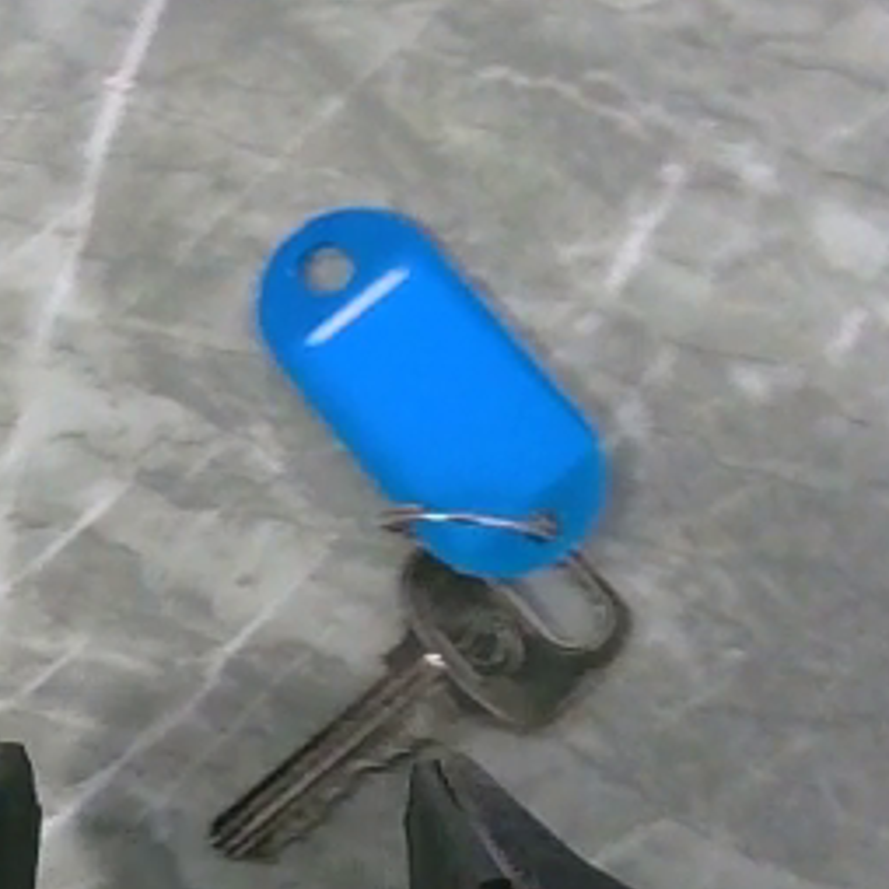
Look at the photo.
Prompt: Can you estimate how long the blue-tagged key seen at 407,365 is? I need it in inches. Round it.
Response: 2 inches

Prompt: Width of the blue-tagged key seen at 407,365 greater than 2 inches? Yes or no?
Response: no

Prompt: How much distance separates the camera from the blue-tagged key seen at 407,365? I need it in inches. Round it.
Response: 6 inches

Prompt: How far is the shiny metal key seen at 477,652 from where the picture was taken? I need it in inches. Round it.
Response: 6 inches

